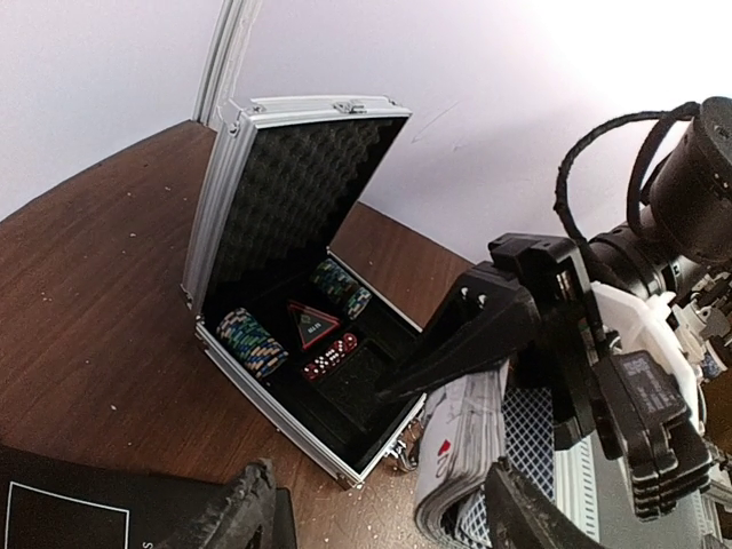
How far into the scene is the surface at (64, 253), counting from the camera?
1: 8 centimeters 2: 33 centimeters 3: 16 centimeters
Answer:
2
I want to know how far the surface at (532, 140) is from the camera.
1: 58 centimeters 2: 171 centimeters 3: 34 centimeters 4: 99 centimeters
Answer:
1
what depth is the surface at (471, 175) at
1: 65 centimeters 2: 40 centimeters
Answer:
1
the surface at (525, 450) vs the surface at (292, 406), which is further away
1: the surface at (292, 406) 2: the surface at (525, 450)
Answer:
1
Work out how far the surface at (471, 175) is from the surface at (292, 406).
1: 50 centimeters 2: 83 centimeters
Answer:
1
